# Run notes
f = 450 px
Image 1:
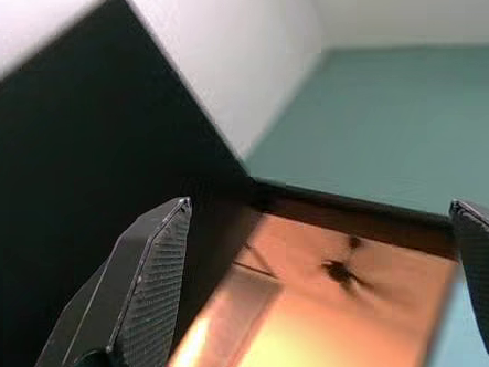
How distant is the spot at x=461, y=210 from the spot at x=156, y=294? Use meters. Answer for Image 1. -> 0.072 m
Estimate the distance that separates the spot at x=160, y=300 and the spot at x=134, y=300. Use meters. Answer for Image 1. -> 0.012 m
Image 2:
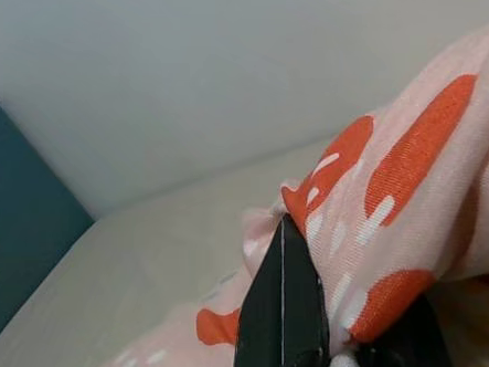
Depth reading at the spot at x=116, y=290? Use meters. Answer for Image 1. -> 0.078 m
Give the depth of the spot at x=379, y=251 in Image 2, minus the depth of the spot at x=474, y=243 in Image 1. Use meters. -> -0.029 m
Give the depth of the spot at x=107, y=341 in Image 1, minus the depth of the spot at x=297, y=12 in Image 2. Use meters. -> -0.773 m
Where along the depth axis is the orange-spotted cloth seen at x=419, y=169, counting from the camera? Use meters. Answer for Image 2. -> 0.063 m
